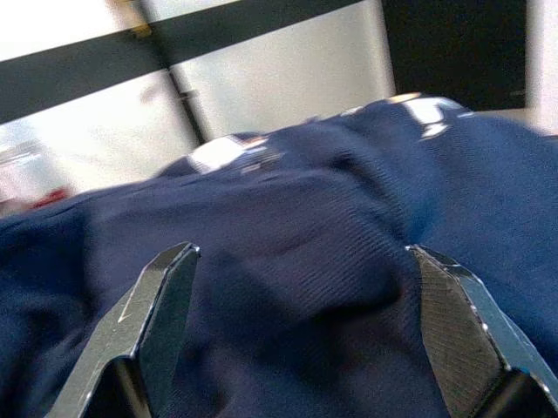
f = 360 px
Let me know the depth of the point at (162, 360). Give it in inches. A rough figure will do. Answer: 3 in
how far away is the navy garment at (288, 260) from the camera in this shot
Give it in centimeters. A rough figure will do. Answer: 11 cm
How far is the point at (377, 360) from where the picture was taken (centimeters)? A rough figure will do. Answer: 10 cm
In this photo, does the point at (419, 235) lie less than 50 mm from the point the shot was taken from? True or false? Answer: false
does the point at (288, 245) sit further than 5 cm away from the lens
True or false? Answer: true
